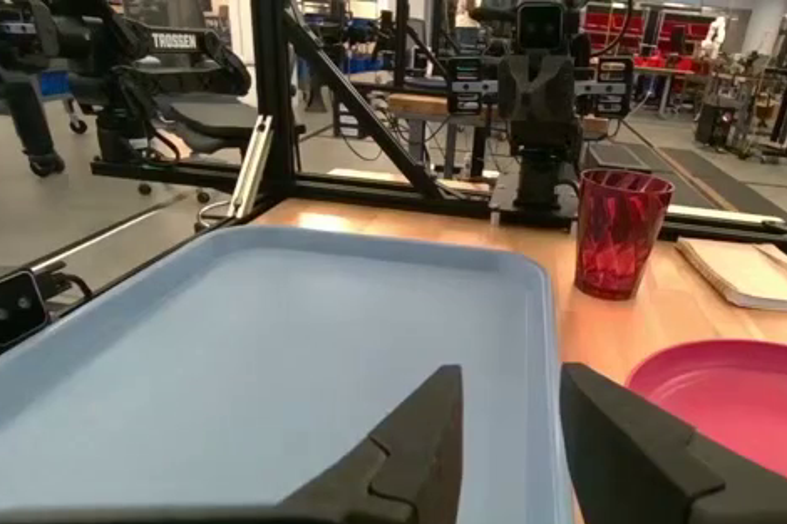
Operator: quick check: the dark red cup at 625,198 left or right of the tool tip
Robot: right
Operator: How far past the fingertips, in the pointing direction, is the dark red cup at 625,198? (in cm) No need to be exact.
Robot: 40
